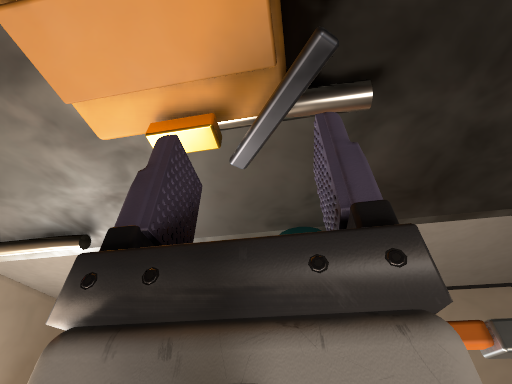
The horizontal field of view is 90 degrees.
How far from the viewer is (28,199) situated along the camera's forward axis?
0.310 metres

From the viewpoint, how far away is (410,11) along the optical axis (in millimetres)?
163

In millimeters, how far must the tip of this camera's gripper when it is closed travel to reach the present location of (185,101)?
65

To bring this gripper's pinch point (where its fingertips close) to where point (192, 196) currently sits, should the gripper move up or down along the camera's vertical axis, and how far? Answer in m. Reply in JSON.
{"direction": "down", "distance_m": 0.021}

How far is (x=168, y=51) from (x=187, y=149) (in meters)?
0.058

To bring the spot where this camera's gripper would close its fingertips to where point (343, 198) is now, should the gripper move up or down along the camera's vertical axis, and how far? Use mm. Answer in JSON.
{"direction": "down", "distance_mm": 21}

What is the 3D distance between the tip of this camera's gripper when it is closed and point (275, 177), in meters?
0.151

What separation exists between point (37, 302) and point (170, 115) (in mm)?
3859

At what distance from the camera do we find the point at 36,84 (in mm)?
201

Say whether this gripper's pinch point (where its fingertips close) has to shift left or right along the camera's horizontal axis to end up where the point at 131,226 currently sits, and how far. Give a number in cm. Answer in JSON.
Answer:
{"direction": "left", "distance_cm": 3.9}

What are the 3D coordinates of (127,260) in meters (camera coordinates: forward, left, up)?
(0.071, 0.036, -0.019)

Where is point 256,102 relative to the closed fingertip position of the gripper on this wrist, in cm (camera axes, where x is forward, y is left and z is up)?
(3.3, -0.3, 3.8)

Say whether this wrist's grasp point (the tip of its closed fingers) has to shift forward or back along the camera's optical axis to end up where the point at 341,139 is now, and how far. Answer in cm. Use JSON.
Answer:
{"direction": "back", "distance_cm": 3.2}

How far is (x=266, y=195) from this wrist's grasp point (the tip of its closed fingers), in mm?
174

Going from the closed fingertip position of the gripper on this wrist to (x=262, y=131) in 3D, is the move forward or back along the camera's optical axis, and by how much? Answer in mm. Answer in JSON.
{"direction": "forward", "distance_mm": 31}

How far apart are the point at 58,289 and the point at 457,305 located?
438.6 cm

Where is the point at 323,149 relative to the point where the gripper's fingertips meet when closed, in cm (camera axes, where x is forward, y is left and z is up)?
(-3.1, -2.9, -0.3)

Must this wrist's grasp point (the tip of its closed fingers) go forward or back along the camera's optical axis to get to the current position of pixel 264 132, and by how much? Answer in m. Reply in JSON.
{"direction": "forward", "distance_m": 0.032}

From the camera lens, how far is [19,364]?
264.3 centimetres

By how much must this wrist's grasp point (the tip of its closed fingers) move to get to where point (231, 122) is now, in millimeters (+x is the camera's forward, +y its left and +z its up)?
(72, 17, 36)
